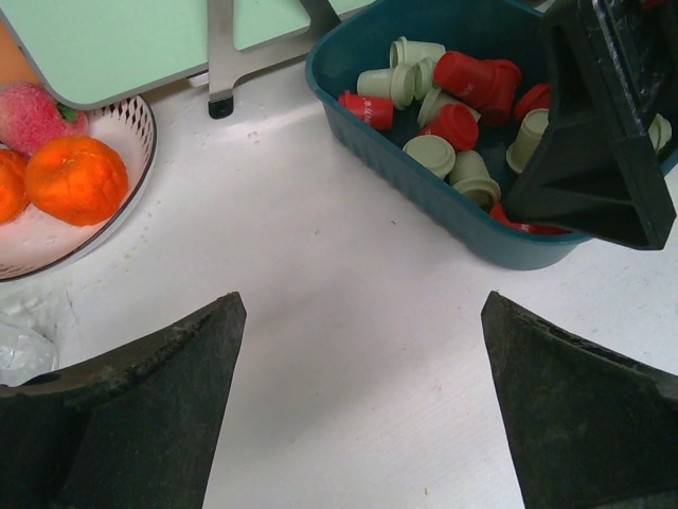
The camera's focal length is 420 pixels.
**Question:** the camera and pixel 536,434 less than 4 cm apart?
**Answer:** Nope

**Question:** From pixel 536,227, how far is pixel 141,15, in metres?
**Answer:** They're about 0.337 m apart.

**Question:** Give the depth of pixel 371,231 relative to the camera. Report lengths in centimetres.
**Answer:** About 31.0 cm from the camera.

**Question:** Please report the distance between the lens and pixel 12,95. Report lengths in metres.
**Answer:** Roughly 0.337 m.

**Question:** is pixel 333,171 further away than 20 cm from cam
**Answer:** Yep

